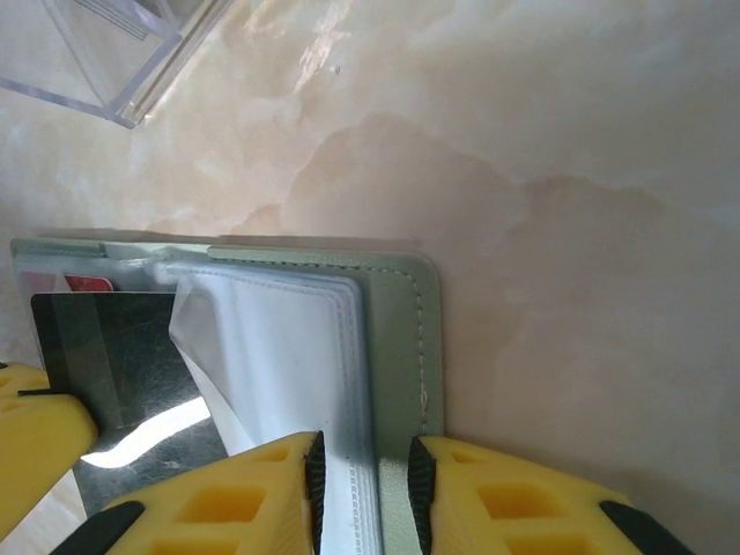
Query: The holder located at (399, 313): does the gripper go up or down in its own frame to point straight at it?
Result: In the gripper's own frame, the vertical direction toward the holder located at (399, 313) is up.
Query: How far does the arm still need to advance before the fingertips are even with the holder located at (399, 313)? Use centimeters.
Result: For the fingertips to be even with the holder located at (399, 313), the arm must advance 0.7 cm.
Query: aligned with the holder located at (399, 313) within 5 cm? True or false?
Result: true
